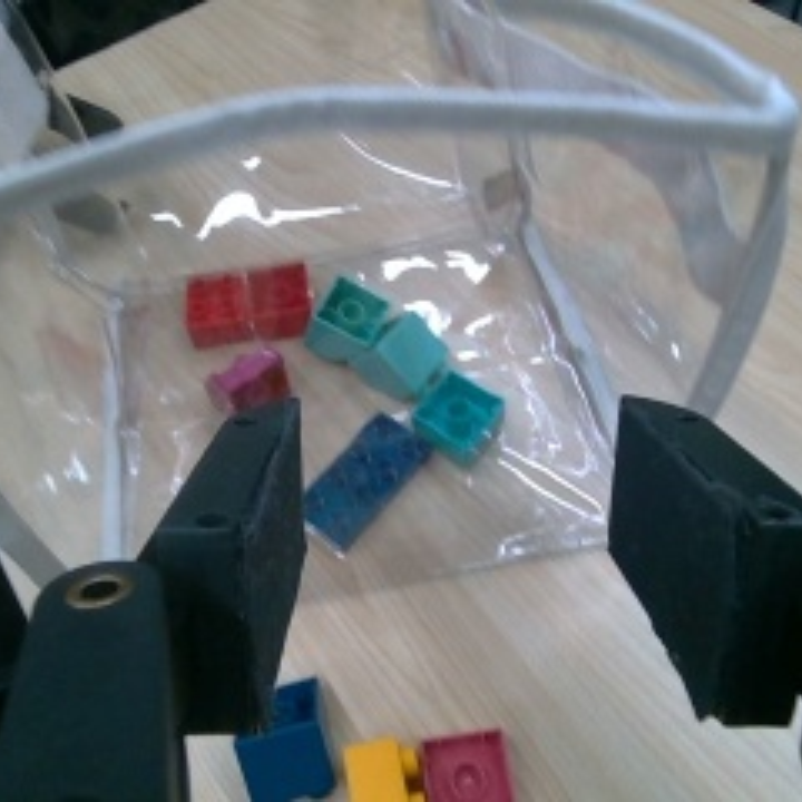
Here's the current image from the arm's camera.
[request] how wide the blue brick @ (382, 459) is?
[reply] About 29 mm
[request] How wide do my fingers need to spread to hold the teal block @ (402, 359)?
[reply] About 40 mm
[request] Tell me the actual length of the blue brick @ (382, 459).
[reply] About 62 mm
